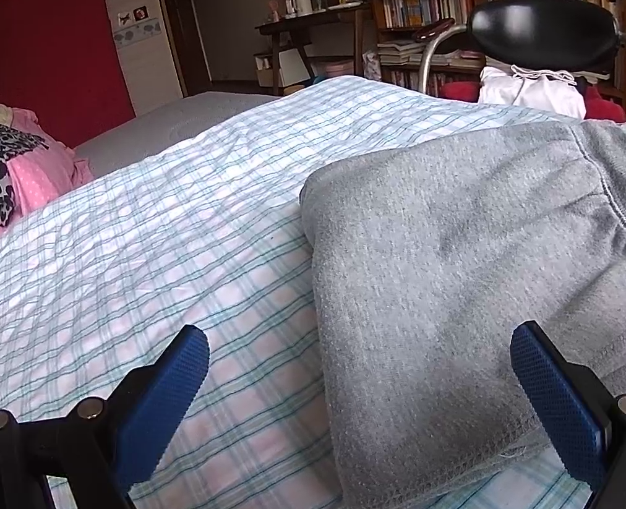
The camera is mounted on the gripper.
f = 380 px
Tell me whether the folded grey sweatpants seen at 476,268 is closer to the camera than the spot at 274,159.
Yes.
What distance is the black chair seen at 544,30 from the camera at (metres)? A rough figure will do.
About 0.75 m.
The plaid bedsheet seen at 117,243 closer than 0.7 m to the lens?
Yes.
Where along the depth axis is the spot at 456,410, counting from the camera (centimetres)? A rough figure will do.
About 13 cm.
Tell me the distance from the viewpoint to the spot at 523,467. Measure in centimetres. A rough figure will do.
About 13 cm.
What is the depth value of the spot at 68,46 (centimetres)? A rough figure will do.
About 239 cm.
